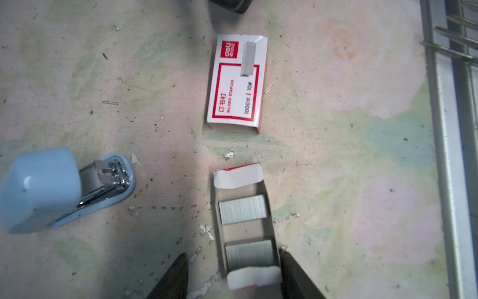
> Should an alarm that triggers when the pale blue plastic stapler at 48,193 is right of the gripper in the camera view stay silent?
Yes.
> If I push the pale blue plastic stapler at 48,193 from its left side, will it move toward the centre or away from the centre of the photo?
Toward the centre.
